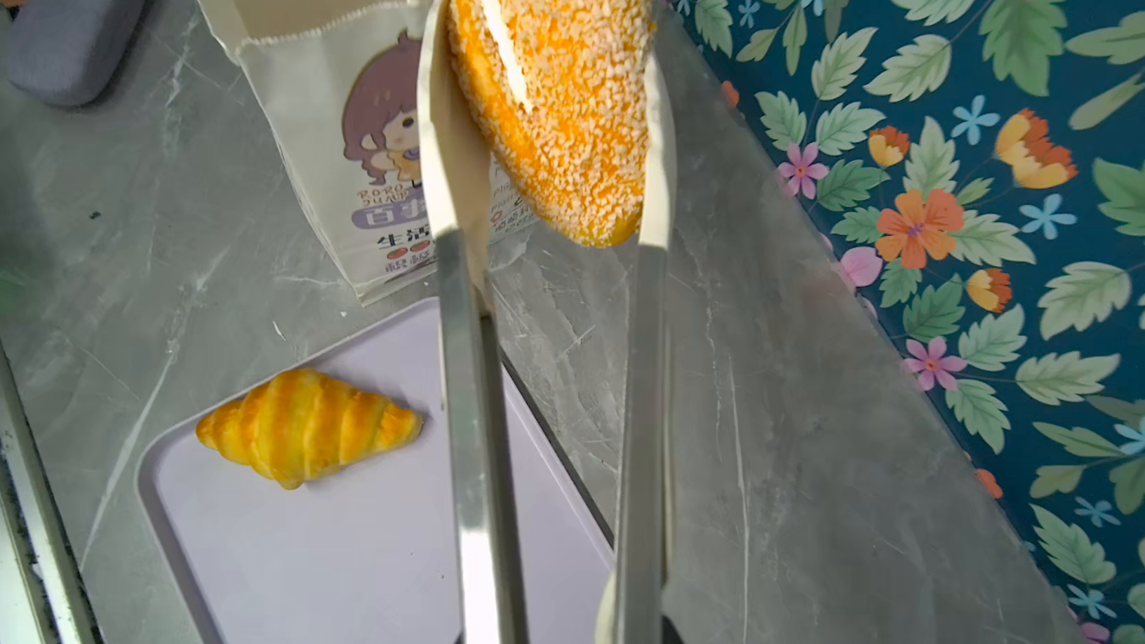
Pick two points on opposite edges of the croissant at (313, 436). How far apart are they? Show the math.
True span ≈ 7.8 cm
Edge pixels: (288, 371), (329, 475)
Apparent span = √((329 - 288)² + (475 - 371)²) = 112 px
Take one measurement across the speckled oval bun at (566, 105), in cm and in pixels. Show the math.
True span ≈ 4.3 cm
Edge pixels: (471, 105), (645, 105)
Apparent span = 645 - 471 = 174 px
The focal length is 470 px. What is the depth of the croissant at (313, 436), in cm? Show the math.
Depth = focal length × true span / apparent span = 470 × 7.8 / 112 = 32.7 cm
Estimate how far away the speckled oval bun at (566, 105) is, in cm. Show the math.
Depth = focal length × true span / apparent span = 470 × 4.3 / 174 = 11.6 cm
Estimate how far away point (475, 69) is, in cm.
11.5
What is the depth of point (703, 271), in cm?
49.2
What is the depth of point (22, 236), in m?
0.374
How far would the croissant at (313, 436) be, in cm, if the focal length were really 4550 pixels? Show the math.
Depth = focal length × true span / apparent span = 4550 × 7.8 / 112 = 316.9 cm
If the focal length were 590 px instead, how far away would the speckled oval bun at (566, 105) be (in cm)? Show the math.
Depth = focal length × true span / apparent span = 590 × 4.3 / 174 = 14.6 cm
